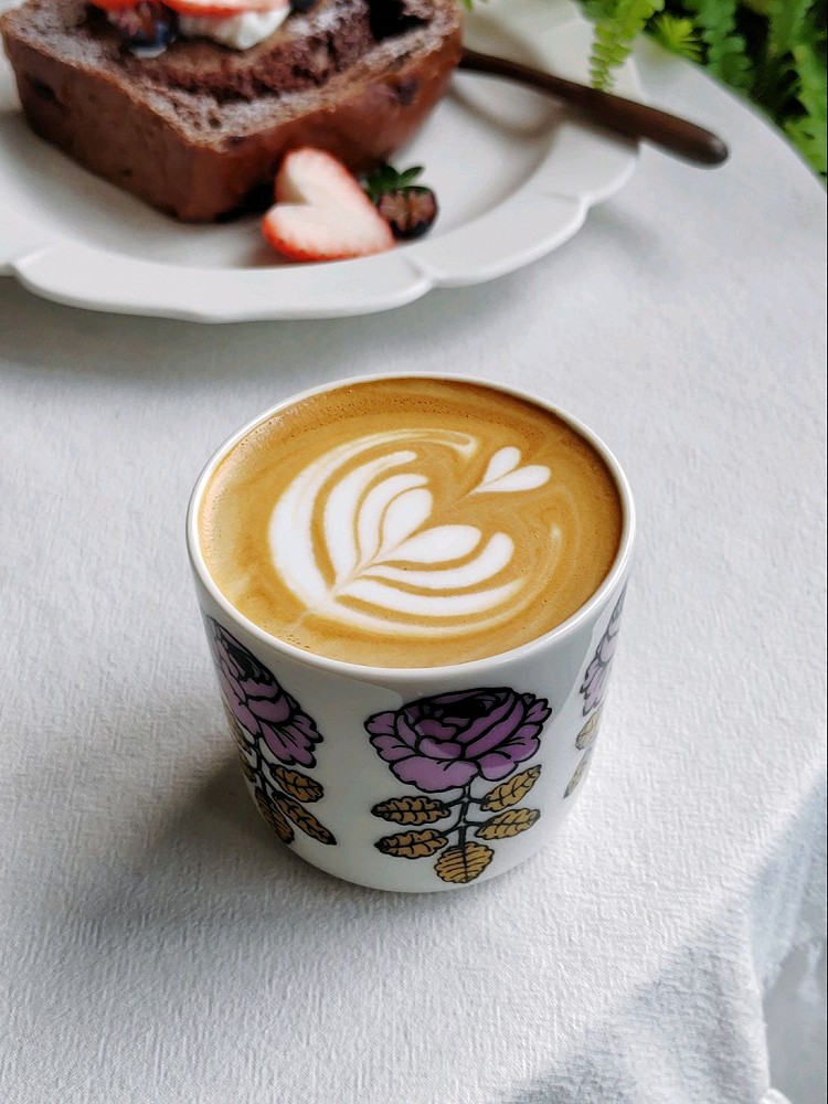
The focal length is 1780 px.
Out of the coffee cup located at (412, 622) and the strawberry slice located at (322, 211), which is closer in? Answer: Closer: the coffee cup
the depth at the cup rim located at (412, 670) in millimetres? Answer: The depth is 263 mm.
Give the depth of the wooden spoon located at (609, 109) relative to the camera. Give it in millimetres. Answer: Roughly 521 mm.
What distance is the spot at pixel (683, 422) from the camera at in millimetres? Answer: About 430 mm from the camera.
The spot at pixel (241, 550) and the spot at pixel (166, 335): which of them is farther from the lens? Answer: The spot at pixel (166, 335), by depth.
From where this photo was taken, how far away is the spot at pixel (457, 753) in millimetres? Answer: About 275 mm.
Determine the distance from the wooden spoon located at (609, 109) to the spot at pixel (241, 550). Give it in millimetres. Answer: Roughly 277 mm in a straight line.
